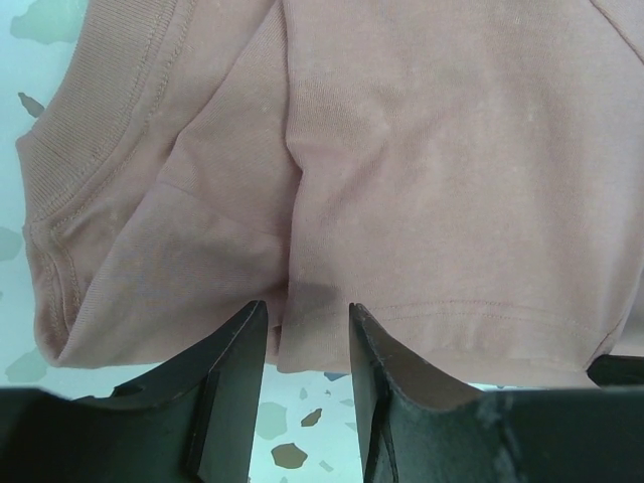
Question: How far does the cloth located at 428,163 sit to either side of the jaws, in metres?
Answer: 0.050 metres right

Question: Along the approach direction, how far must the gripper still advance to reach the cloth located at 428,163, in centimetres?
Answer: Around 5.3 centimetres

